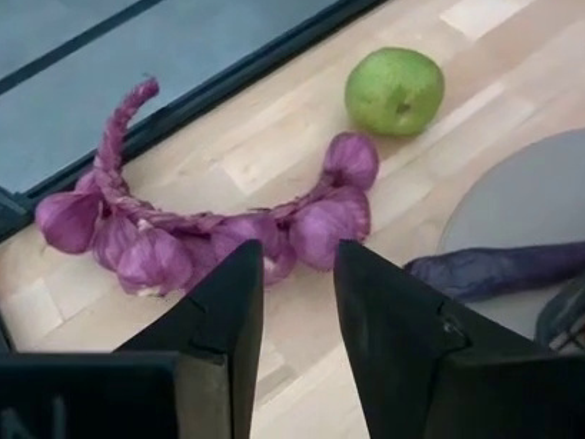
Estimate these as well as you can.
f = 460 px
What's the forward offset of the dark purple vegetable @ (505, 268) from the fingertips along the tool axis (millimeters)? 187 mm.
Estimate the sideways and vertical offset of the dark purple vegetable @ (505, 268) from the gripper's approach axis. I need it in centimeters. 16.7 cm to the right and 10.8 cm down.
